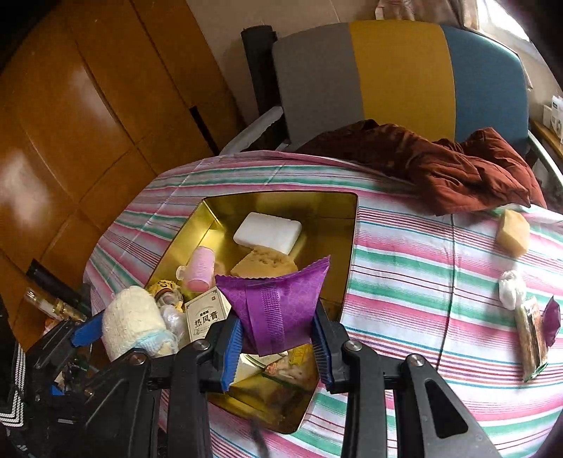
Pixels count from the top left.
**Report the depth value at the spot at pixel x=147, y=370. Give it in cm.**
6.2 cm

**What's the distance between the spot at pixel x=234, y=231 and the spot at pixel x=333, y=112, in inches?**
28.7 in

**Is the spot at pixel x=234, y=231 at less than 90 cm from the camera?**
yep

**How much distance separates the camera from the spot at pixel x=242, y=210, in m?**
0.380 m

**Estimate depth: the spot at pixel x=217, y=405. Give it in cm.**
15.4 cm

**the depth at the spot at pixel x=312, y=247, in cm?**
30.0 cm

